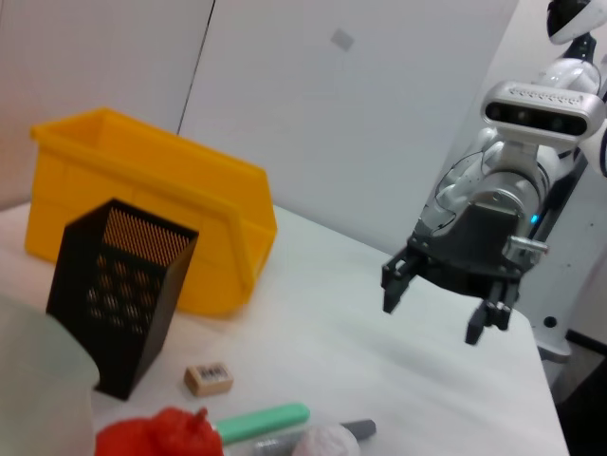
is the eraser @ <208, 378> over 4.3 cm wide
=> no
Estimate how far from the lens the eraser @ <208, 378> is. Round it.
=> 0.44 m
